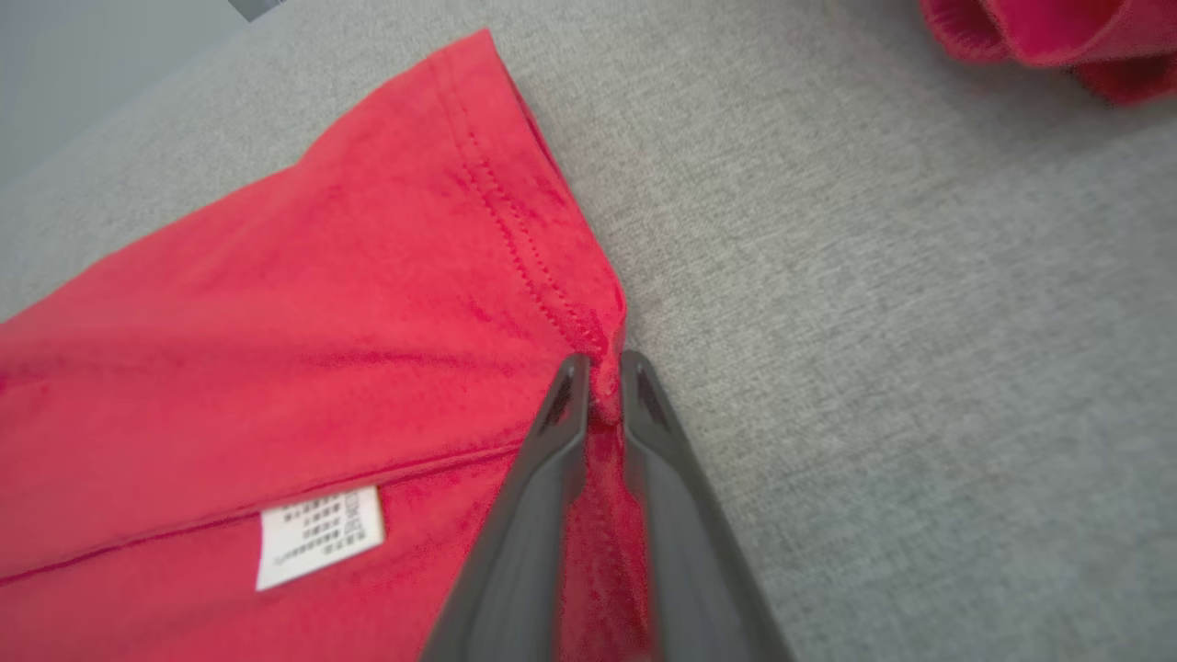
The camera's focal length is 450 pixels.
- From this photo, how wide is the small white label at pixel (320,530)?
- 15 millimeters.
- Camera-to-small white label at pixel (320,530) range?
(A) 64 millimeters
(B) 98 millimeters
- (B)
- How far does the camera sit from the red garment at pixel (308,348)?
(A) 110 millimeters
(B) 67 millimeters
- (A)
